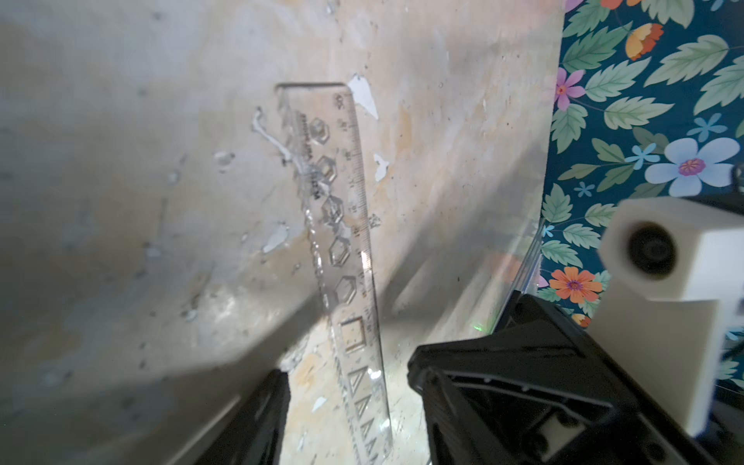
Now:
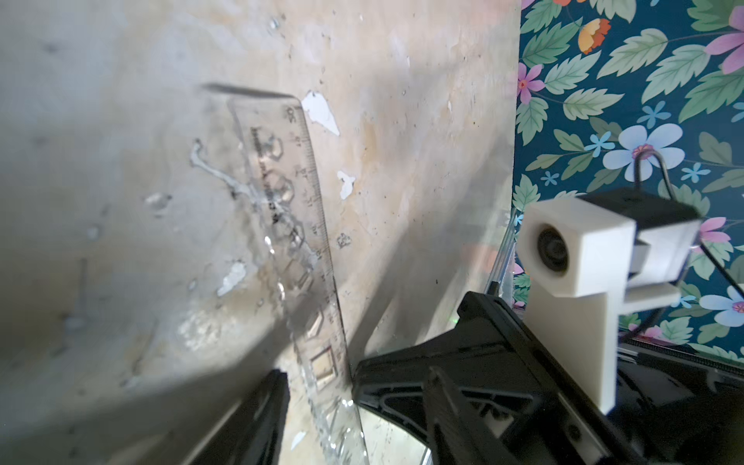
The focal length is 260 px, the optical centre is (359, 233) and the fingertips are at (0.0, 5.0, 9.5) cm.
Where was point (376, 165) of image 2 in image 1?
[410, 153]
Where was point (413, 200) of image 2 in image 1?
[442, 193]
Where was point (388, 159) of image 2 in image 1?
[421, 148]
